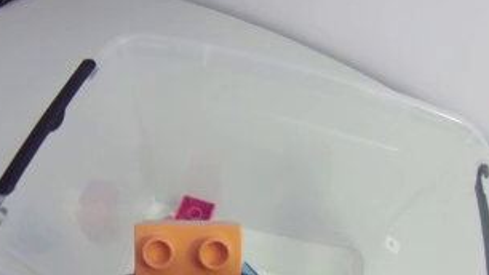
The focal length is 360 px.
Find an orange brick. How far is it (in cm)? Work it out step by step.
Location: (186, 251)
Edge pixels: (135, 274), (240, 274)
Span in pixels = 240 − 135 = 105 px
Physical span ≈ 3.0 cm
Depth = focal length × physical span ÷ span in pixels = 360 × 3.0 ÷ 105 = 10.3 cm
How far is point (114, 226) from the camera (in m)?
0.302
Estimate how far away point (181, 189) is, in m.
0.342
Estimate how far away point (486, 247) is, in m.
0.171
